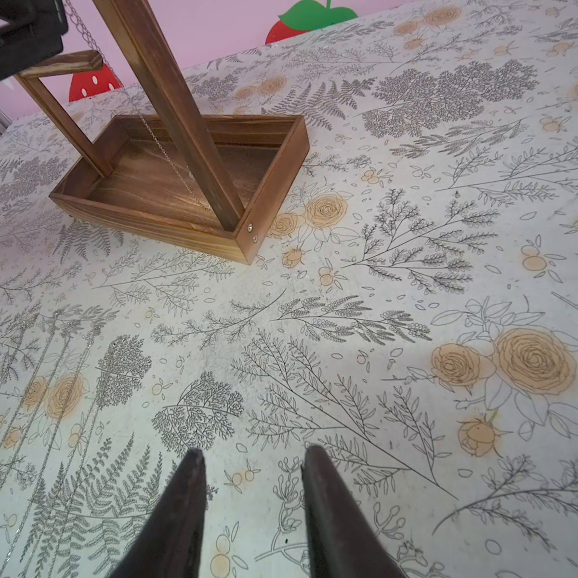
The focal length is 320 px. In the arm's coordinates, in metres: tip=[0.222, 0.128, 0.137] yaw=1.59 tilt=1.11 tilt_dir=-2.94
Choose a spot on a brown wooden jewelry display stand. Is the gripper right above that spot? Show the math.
Brown wooden jewelry display stand: at (243, 155)
Going straight down, the gripper lands at: (323, 500)
Error right in the picture ~ -0.057 m
Error up in the picture ~ 0.326 m
Picture right, in the arm's axes = (cos(yaw), sin(yaw)) = (cos(1.59), sin(1.59)) = (-0.019, 1.000)
Picture up, in the arm's axes = (-sin(yaw), cos(yaw)) = (-1.000, -0.019)
Move = error right * picture right + error up * picture up = -0.057 * (-0.019, 1.000) + 0.326 * (-1.000, -0.019) = (-0.325, -0.063) m
Goal = tip + move = (0.222, 0.128) + (-0.325, -0.063) = (-0.103, 0.065) m
Distance to move = sqrt((-0.325)**2 + (-0.063)**2) = 0.331 m
Lined up (within 0.02 m)? 0.331 >= 0.02, so no
